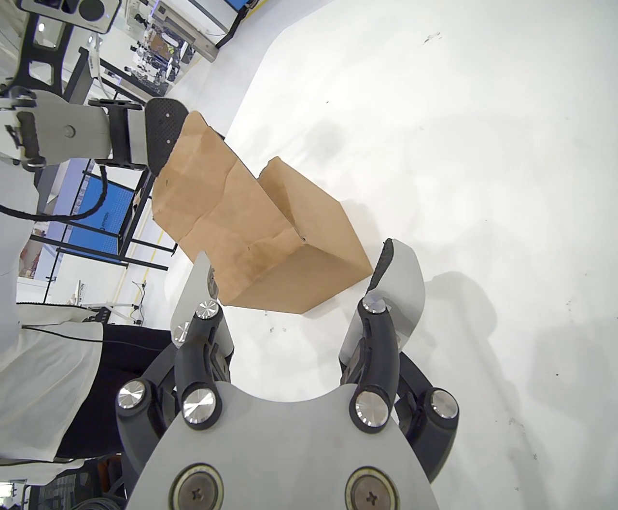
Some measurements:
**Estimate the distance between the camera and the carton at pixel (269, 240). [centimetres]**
12.6 cm.

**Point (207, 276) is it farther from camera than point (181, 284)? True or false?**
False.

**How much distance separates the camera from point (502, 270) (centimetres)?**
11.9 cm.

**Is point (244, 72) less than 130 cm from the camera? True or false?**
False.

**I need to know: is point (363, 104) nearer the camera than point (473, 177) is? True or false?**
False.

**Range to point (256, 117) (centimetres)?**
40.6 cm.

